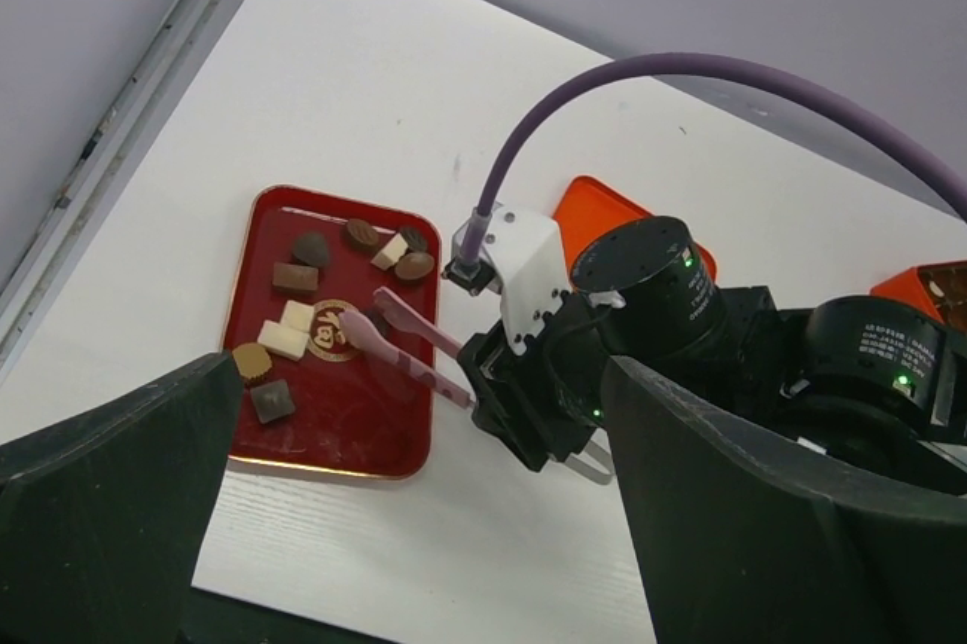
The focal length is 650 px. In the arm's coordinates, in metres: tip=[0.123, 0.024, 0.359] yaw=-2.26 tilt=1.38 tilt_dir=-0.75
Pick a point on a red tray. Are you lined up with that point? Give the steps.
Red tray: at (357, 427)
Spot straight below the gripper: (288, 539)
Error right in the picture ≈ 0.044 m
Error up in the picture ≈ 0.085 m
Picture right, in the arm's axes = (cos(yaw), sin(yaw)) = (cos(-2.26), sin(-2.26)) = (-0.636, -0.772)
Picture up, in the arm's axes = (-sin(yaw), cos(yaw)) = (0.772, -0.636)
Move = error right · picture right + error up · picture up = 0.044 · (-0.636, -0.772) + 0.085 · (0.772, -0.636) = (0.038, -0.088) m
Goal = tip + move = (0.123, 0.024) + (0.038, -0.088) = (0.161, -0.064) m
Length of the move = √(0.038² + (-0.088)²) = 0.096 m
Lined up (within 0.02 m)? 0.096 ≥ 0.02, so no
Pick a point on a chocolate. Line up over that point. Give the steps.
Chocolate: at (296, 278)
Spot straight below the gripper: (288, 539)
Error right in the picture ≈ -0.018 m
Error up in the picture ≈ 0.198 m
Picture right, in the arm's axes = (cos(yaw), sin(yaw)) = (cos(-2.26), sin(-2.26)) = (-0.636, -0.772)
Picture up, in the arm's axes = (-sin(yaw), cos(yaw)) = (0.772, -0.636)
Move = error right · picture right + error up · picture up = -0.018 · (-0.636, -0.772) + 0.198 · (0.772, -0.636) = (0.164, -0.112) m
Goal = tip + move = (0.123, 0.024) + (0.164, -0.112) = (0.287, -0.088) m
Length of the move = √(0.164² + (-0.112)²) = 0.199 m
Lined up before the move (within 0.02 m)? 0.199 ≥ 0.02, so no
